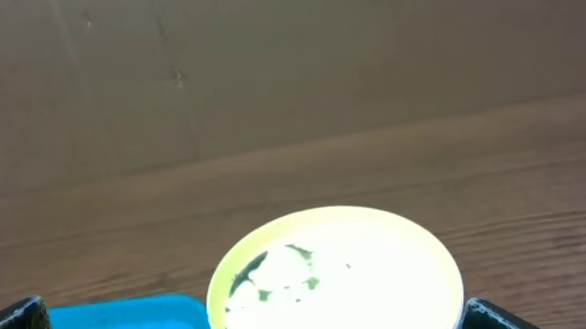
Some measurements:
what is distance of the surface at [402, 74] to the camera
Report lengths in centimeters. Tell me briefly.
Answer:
Somewhere near 58.9 cm.
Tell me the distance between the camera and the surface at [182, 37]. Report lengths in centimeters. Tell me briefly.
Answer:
The camera is 56.5 cm from the surface at [182, 37].
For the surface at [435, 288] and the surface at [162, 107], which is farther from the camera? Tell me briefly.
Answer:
The surface at [162, 107], by depth.
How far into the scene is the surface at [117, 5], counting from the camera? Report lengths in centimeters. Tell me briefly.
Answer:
Depth: 54.5 cm.
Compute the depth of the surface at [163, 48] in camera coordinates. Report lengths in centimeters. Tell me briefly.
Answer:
Around 57.1 cm.
